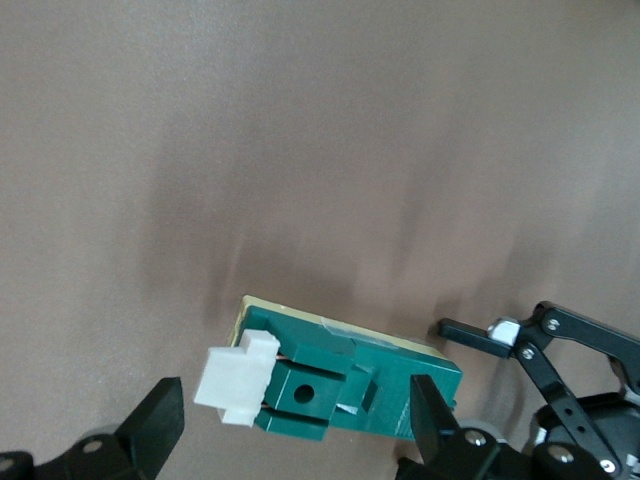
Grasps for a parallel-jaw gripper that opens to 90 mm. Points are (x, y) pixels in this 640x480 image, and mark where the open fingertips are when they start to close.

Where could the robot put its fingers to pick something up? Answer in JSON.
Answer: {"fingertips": [[327, 293], [330, 434]]}

